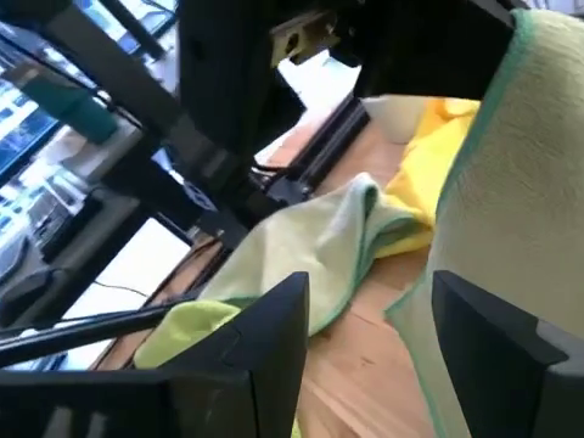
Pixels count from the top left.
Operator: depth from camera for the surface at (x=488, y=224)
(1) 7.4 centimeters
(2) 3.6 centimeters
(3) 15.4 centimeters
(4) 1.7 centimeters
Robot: (3) 15.4 centimeters
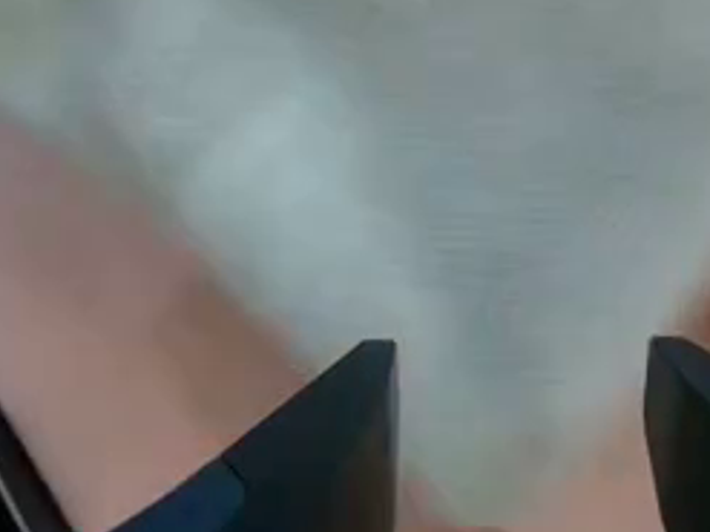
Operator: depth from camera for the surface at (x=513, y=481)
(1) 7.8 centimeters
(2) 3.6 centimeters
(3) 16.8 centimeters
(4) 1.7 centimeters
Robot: (3) 16.8 centimeters
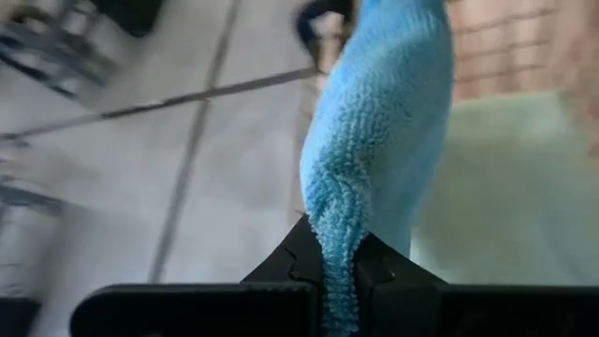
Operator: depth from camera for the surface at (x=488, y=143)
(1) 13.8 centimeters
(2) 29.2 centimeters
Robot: (2) 29.2 centimeters
